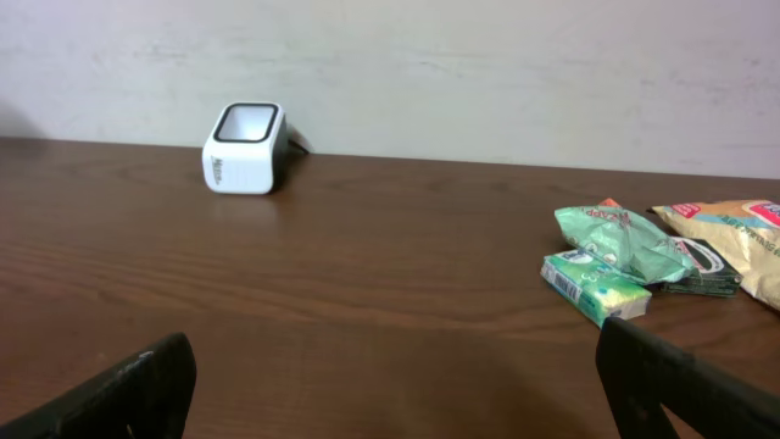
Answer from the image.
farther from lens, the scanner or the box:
scanner
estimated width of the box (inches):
1.8
